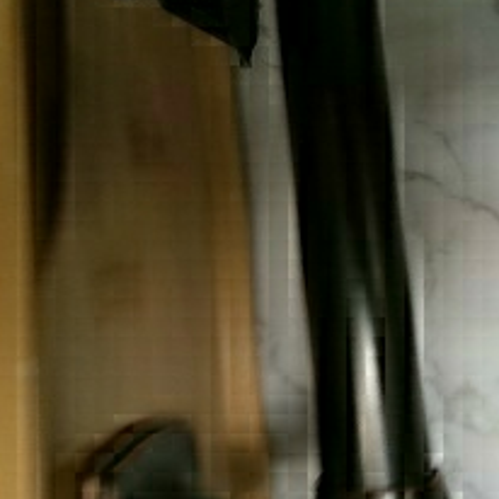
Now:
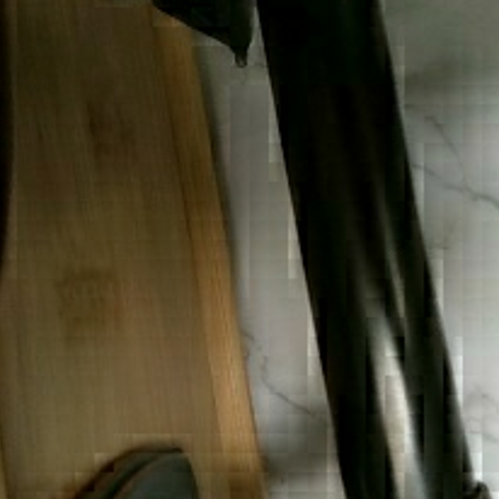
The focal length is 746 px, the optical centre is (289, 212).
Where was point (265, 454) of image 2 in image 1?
[268, 434]
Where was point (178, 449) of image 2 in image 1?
[185, 423]
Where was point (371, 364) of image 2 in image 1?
[355, 354]
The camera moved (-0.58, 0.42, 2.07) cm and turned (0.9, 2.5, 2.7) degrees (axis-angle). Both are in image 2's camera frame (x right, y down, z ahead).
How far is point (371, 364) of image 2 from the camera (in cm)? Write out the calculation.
Match in image 1: (355, 354)
Lens distortion: small
Corrected for the turn = (355, 354) rotated by (-0.9, -2.5, -2.7) degrees = (329, 363)
Disparity in x = 329 - 371 = -42 px
Pixels from centre = 329 - 289 = 40 px
Depth = (focal length * move right - pixels from centre * move ahead) / disparity = (746 * (-0.58) - 40 * 2.07) / (-42) = (-432.68 - 82.8) / (-42) = -515.48 / (-42) = 12.3 cm
